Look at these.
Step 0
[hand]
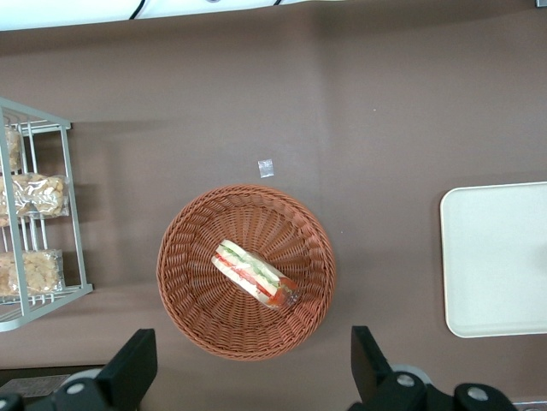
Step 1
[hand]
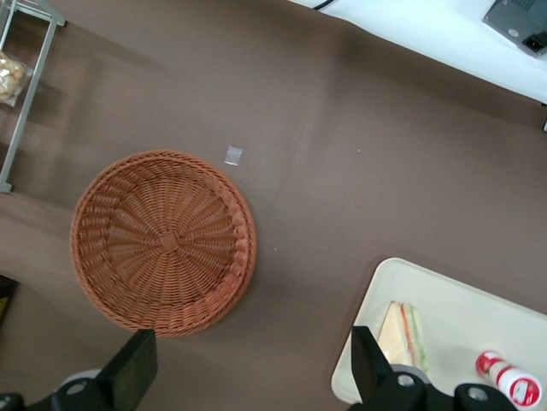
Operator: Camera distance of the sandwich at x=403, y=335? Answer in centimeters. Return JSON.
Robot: {"result_cm": 53.5}
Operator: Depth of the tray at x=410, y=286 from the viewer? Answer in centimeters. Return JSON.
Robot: {"result_cm": 57.5}
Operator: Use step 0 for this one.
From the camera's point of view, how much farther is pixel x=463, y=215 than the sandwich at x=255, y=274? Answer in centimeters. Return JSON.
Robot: {"result_cm": 7.9}
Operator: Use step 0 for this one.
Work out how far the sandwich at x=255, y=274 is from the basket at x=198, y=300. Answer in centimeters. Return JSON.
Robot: {"result_cm": 15.9}
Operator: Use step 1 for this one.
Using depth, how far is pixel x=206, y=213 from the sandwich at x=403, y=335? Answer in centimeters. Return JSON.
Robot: {"result_cm": 38.1}
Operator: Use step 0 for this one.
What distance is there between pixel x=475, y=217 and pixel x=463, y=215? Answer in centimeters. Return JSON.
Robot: {"result_cm": 2.1}
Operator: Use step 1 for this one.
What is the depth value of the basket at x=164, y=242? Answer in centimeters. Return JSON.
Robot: {"result_cm": 56.0}
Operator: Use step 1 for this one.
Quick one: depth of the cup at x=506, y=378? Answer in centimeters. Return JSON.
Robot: {"result_cm": 51.2}
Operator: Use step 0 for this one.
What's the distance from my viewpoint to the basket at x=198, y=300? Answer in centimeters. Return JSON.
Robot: {"result_cm": 59.5}
